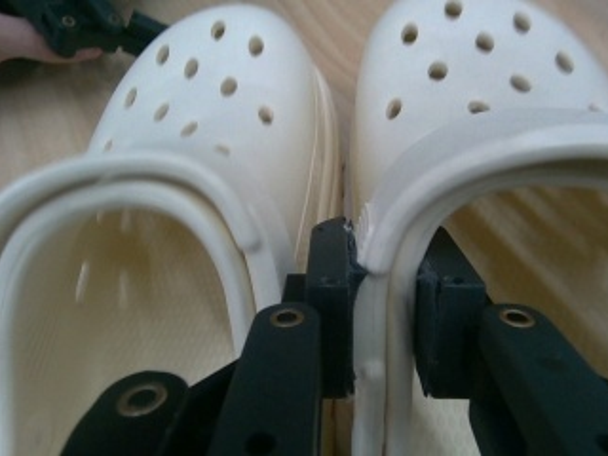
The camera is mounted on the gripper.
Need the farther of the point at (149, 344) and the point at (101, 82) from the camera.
It's the point at (101, 82).

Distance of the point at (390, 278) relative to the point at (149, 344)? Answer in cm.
Best guess: 13.2 centimetres.

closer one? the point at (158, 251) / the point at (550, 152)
The point at (550, 152) is in front.

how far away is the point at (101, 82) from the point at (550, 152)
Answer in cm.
It's about 28.1 centimetres.

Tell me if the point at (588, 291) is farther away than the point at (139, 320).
no

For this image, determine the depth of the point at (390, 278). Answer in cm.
Depth: 8.5 centimetres.

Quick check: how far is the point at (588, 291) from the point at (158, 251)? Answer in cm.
Just about 18.0 centimetres.

